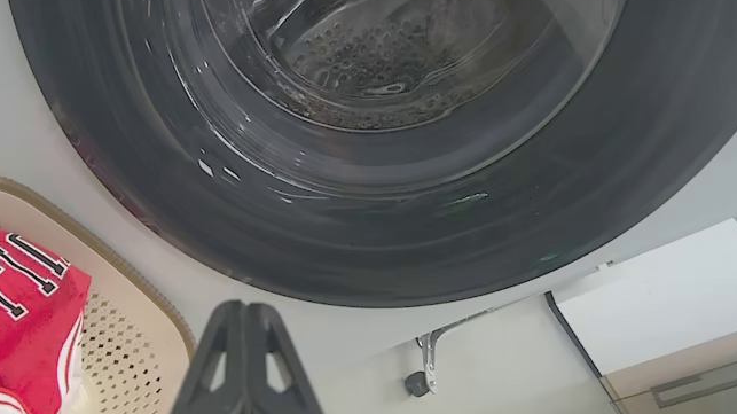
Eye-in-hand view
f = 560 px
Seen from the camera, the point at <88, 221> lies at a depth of 46.5 cm.
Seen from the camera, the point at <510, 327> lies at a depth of 248.2 cm.
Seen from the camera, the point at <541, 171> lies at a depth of 42.8 cm.
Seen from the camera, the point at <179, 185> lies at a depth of 40.6 cm.
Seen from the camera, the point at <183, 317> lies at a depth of 53.4 cm.
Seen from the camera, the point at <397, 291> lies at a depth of 45.6 cm.
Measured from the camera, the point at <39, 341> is 38.9 cm away.
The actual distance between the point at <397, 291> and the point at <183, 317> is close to 22.1 cm.
